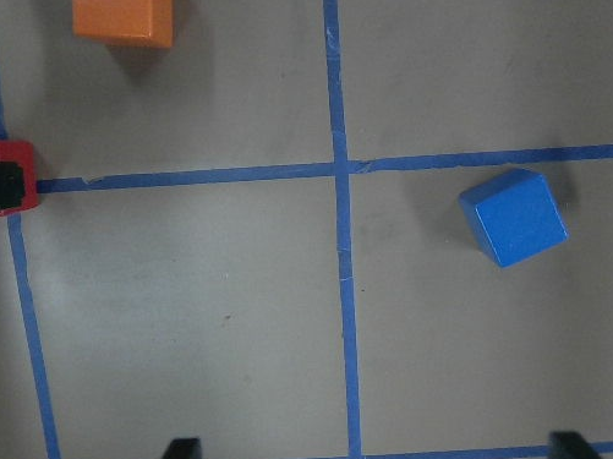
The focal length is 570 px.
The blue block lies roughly 25 cm from the fingertips.
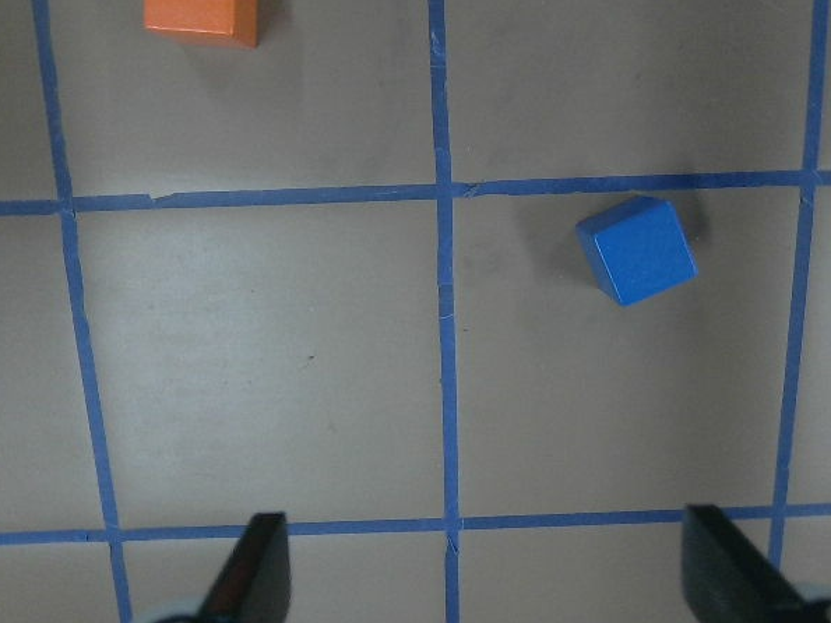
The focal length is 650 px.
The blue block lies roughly 25 cm from the fingertips.
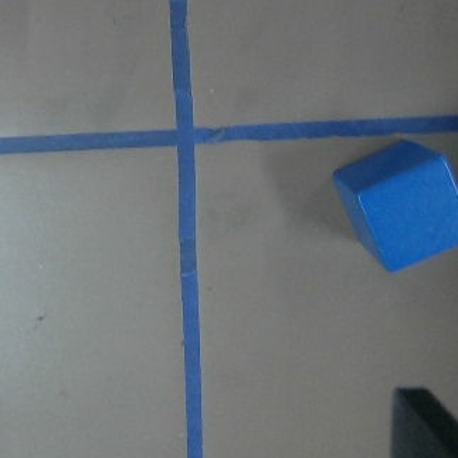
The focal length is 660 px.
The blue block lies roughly 22 cm from the fingertips.
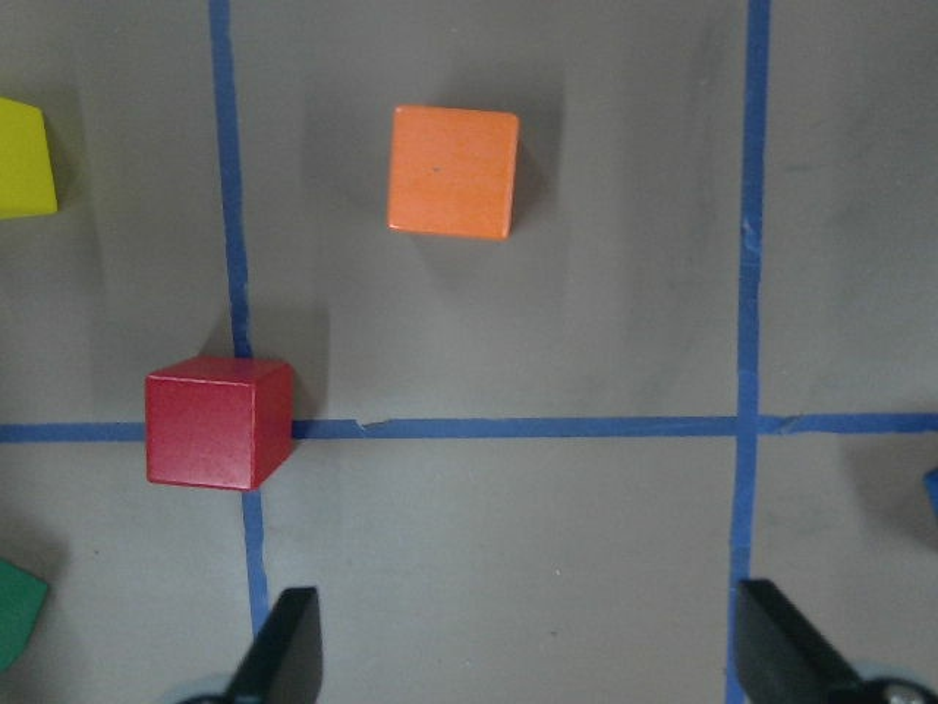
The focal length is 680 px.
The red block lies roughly 18 cm from the fingertips.
